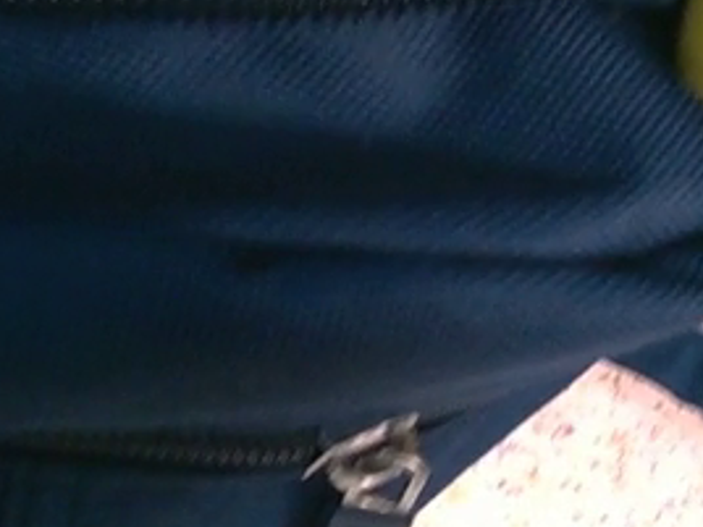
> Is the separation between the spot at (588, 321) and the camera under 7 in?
Yes.
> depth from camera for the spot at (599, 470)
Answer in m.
Looks like 0.27 m.
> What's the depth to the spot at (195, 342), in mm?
I'd estimate 111 mm.
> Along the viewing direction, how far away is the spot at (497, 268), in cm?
The spot at (497, 268) sits about 11 cm away.
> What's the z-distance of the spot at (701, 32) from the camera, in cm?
Somewhere near 9 cm.
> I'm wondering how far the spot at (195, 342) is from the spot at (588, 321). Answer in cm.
I get 4 cm.
